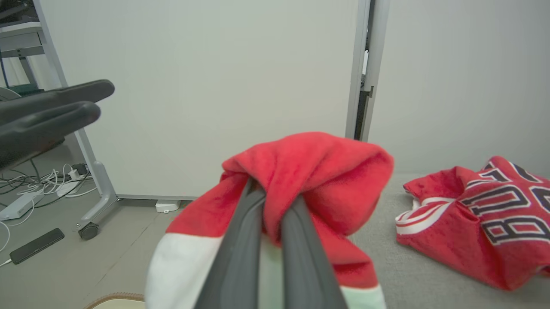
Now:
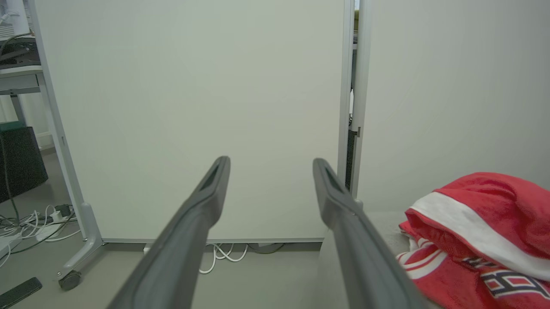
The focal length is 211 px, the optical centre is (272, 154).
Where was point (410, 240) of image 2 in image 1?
[414, 201]
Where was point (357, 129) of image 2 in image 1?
[370, 89]
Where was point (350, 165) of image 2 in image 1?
[360, 127]
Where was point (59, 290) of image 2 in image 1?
[79, 239]
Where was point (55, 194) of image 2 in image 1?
[73, 155]
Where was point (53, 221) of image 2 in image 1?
[71, 179]
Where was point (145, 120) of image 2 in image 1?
[148, 77]
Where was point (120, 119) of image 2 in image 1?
[122, 76]
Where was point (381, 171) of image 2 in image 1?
[392, 135]
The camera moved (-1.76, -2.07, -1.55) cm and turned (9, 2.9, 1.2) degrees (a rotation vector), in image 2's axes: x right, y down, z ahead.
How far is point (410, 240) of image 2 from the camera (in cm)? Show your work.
Match in image 1: (414, 201)
Lens distortion: small
Without the rotation = (414, 201) rotated by (-9, -2.9, -1.2) degrees = (406, 232)
Parallax in y = 232 - 240 = -8 px, too small to triangulate
Estimated depth ≈ 35.5 cm
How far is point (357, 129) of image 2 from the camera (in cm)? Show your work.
Match in image 1: (370, 89)
Lens distortion: small
Without the rotation = (370, 89) rotated by (-9, -2.9, -1.2) degrees = (353, 123)
Parallax in y = 123 - 129 = -6 px, too small to triangulate
Estimated depth ≈ 68.6 cm
